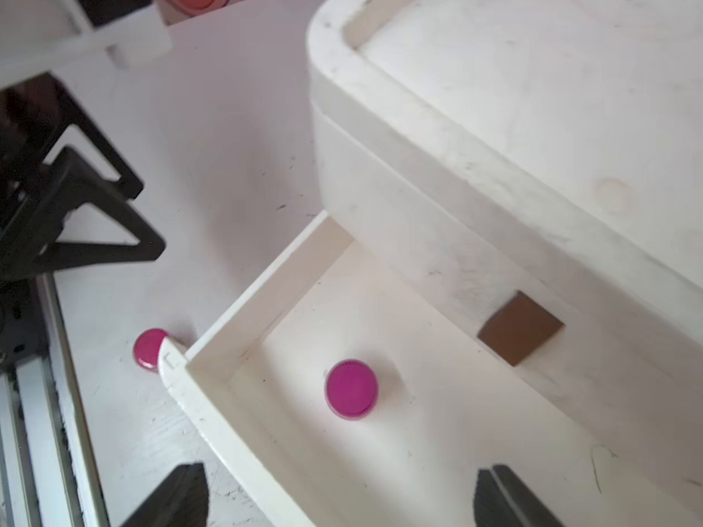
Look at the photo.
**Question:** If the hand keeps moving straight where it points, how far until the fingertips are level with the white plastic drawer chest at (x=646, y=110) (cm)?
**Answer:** about 10.4 centimeters

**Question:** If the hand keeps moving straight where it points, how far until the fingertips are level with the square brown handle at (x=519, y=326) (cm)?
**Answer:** about 7.5 centimeters

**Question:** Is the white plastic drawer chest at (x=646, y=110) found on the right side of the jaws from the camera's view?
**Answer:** yes

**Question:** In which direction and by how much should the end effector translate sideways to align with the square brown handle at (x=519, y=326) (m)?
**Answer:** right 0.072 meters

